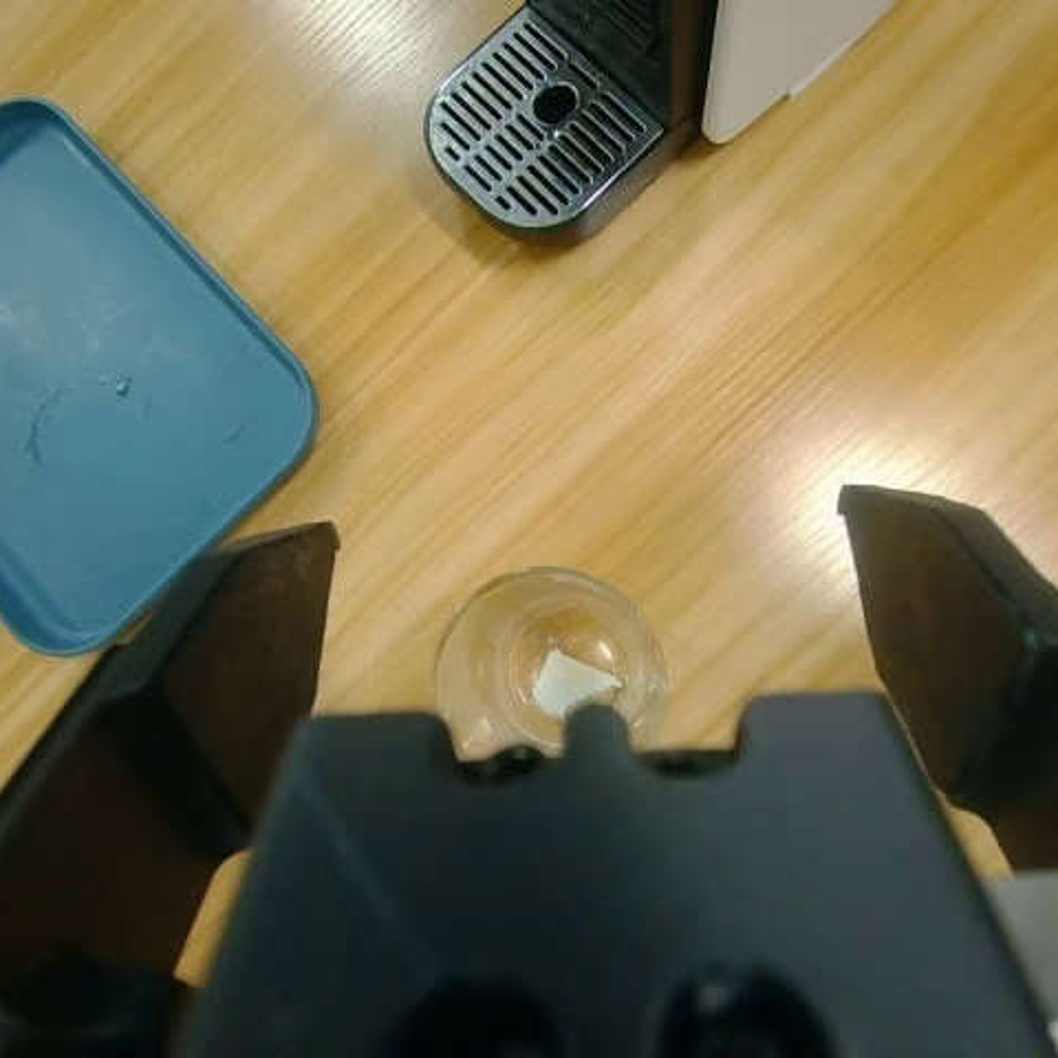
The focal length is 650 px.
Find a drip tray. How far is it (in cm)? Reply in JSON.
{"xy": [534, 133], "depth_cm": 26.2}
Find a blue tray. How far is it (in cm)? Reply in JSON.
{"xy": [87, 408], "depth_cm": 29.0}
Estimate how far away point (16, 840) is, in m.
0.059
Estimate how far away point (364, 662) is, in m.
0.276
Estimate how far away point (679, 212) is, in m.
0.282
